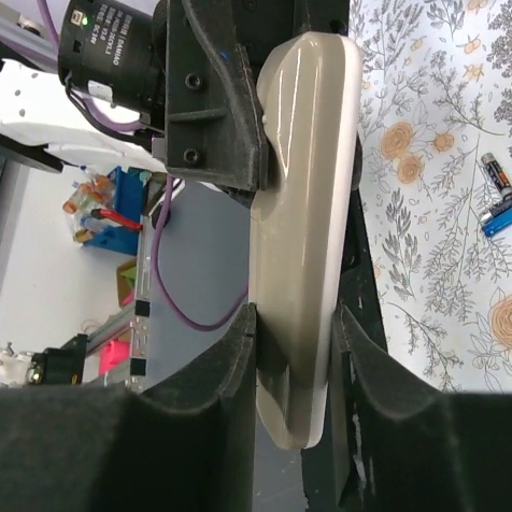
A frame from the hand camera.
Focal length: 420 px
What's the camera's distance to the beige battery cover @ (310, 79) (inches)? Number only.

4

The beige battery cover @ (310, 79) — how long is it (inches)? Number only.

5

